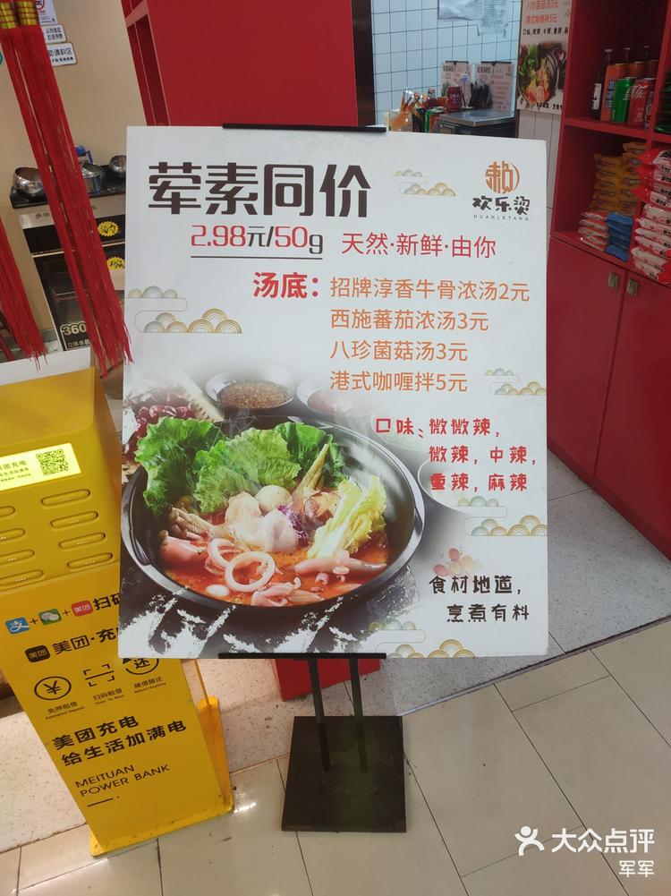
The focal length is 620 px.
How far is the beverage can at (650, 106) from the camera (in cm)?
168.4
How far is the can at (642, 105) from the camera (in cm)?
173.6
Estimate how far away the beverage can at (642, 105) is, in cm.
173.6
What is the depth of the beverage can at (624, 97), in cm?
181.5
